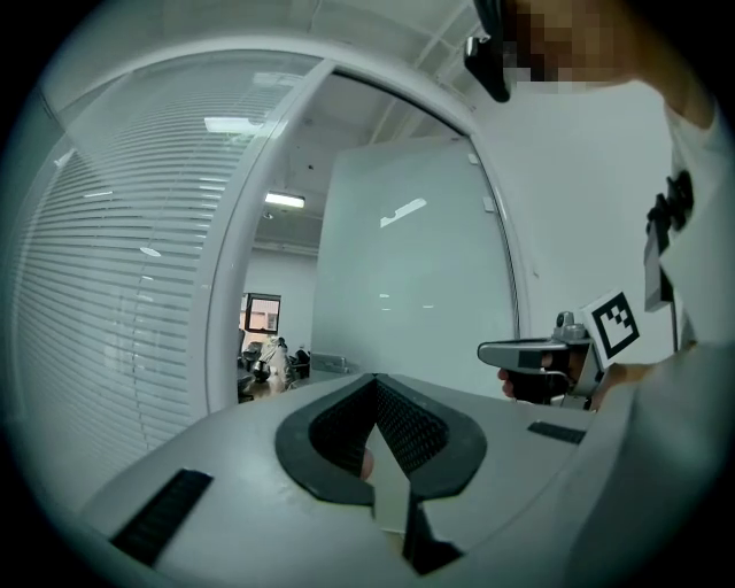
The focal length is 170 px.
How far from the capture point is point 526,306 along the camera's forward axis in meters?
0.540

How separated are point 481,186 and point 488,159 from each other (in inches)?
10.24

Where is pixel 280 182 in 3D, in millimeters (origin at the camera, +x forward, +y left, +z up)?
(2239, 1332, 1682)

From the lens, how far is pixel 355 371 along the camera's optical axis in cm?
68.8

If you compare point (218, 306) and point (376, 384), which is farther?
point (218, 306)

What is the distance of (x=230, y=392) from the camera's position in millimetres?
202

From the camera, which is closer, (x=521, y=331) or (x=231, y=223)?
(x=231, y=223)

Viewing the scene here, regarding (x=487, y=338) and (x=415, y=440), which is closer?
(x=415, y=440)

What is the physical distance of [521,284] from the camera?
551mm

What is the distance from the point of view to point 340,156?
94.4 cm

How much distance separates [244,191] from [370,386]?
35.6cm

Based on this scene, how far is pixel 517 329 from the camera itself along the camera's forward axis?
52.5cm

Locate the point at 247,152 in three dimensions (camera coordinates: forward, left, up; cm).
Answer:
(25.1, 24.3, 28.2)

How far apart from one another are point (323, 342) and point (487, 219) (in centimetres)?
89.1

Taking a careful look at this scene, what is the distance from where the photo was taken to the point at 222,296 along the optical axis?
0.708 feet

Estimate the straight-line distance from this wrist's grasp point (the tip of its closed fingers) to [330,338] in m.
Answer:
0.683

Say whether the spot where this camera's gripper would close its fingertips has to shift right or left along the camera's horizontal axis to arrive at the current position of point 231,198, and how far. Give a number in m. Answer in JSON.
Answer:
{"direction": "left", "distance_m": 0.246}

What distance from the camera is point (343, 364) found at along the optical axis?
0.702m

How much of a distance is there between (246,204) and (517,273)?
86.4 cm

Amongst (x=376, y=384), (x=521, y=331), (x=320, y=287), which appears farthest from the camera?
(x=320, y=287)

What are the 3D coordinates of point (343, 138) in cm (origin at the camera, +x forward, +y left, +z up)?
(169.4, 28.9, 186.6)

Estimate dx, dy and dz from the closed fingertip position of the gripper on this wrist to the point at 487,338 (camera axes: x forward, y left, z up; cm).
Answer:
(41.5, -41.0, -11.0)

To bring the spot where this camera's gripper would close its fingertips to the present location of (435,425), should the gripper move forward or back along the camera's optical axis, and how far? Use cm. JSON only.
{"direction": "back", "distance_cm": 5.3}

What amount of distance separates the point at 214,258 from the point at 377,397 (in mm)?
295

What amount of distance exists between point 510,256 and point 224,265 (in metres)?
0.875

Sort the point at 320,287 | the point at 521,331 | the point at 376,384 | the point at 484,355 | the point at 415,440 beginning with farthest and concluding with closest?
the point at 320,287, the point at 521,331, the point at 484,355, the point at 376,384, the point at 415,440

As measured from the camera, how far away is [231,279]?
0.742 ft
